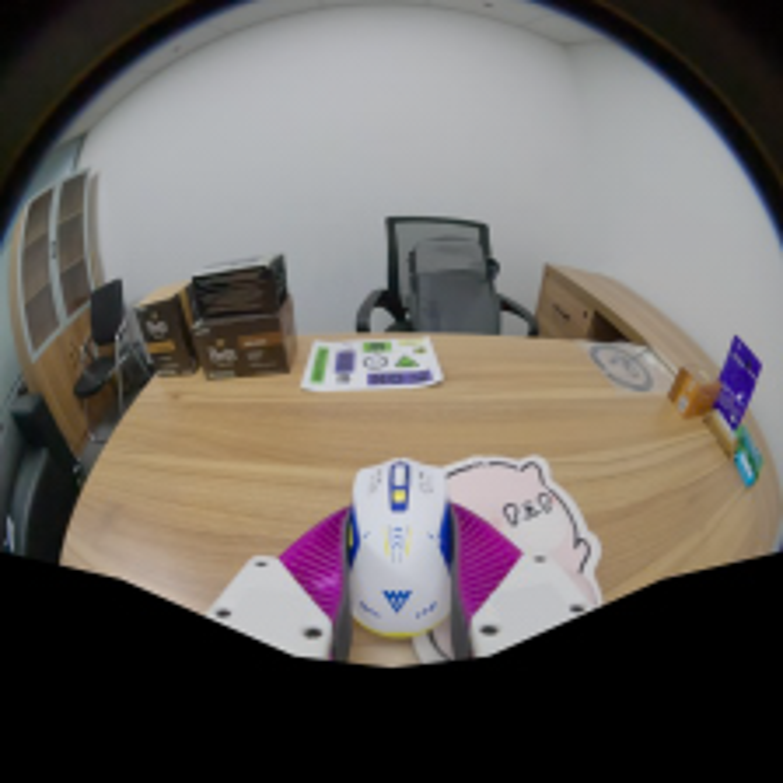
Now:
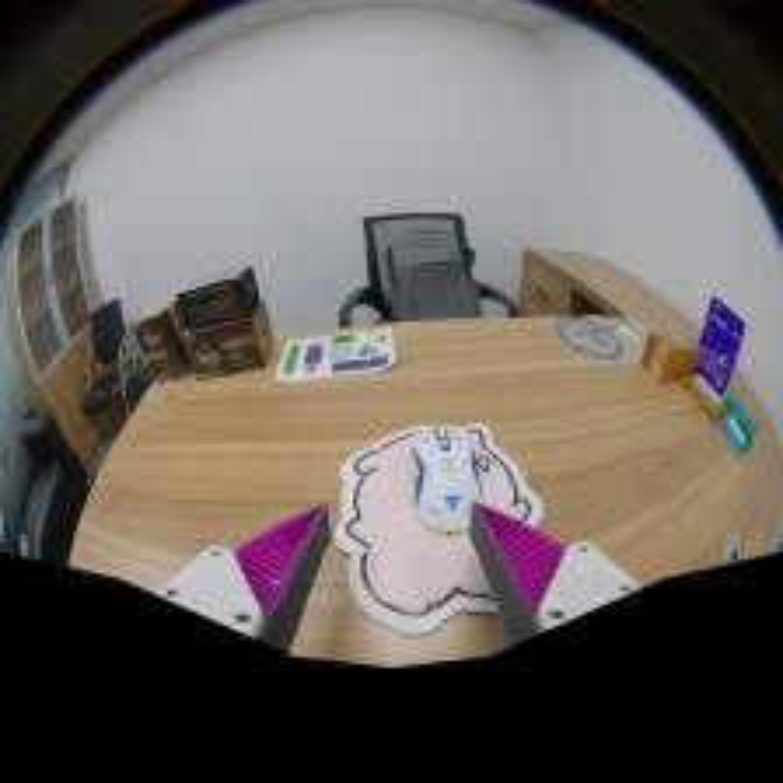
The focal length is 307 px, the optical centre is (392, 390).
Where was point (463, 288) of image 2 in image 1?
[485, 299]
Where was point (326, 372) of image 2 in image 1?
[362, 384]
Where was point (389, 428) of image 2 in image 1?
[443, 458]
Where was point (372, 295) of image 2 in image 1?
[389, 298]
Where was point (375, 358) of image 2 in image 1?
[416, 372]
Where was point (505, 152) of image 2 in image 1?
[532, 164]
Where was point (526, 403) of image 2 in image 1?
[576, 435]
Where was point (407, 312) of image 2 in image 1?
[427, 320]
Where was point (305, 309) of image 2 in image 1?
[315, 306]
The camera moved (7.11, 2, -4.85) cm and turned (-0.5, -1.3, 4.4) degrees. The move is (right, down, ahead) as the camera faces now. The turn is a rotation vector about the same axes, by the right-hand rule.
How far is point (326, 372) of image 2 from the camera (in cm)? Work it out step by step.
In image 1: (362, 384)
Lens distortion: small
Corrected for the turn = (362, 384) rotated by (0.5, 1.3, -4.4) degrees = (369, 383)
Parallax in x = 369 - 326 = 43 px
Pixels from centre = 369 - 392 = -23 px
Depth = (focal length * move right - pixels from centre * move ahead) / parallax = (307 * 7.11 - (-23) * (-4.85)) / 43 = (2182.77 - 111.55) / 43 = 2071.22 / 43 = 48.2 cm
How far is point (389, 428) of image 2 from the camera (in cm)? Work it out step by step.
In image 1: (443, 458)
Lens distortion: small
Corrected for the turn = (443, 458) rotated by (0.5, 1.3, -4.4) degrees = (455, 451)
Parallax in x = 455 - 389 = 66 px
Pixels from centre = 455 - 392 = 63 px
Depth = (focal length * move right - pixels from centre * move ahead) / parallax = (307 * 7.11 - 63 * (-4.85)) / 66 = (2182.77 - (-305.55)) / 66 = 2488.32 / 66 = 37.7 cm
